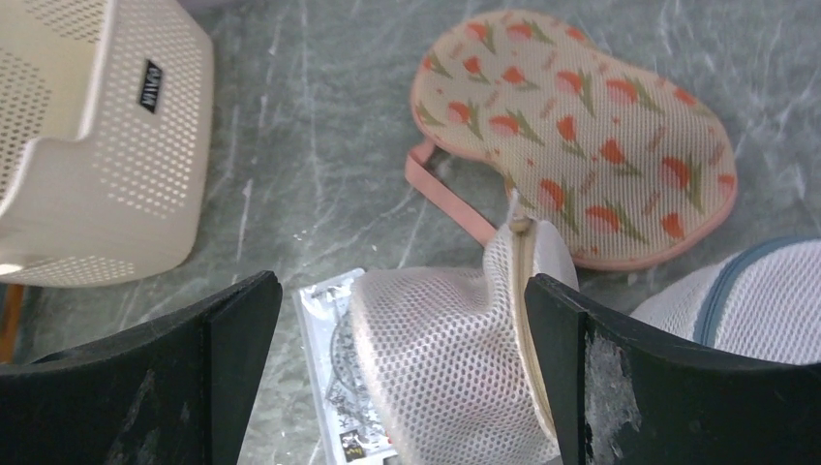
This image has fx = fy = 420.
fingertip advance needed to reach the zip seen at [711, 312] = 2.7 centimetres
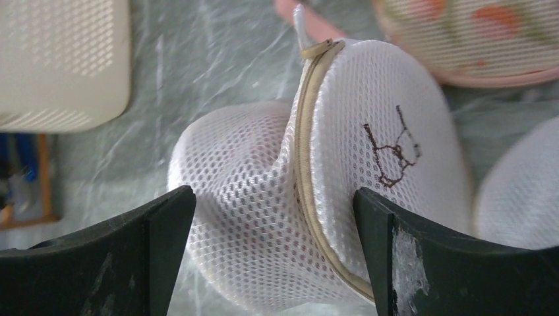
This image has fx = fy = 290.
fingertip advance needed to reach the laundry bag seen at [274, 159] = 1.1 centimetres
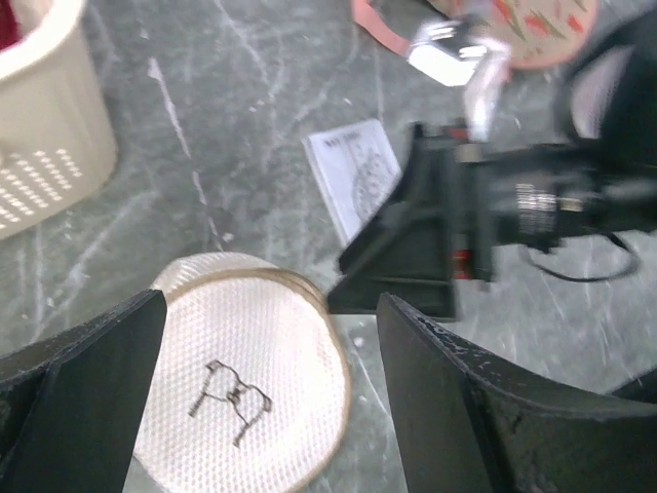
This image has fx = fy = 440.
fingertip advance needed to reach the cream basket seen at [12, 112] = 9.3 centimetres
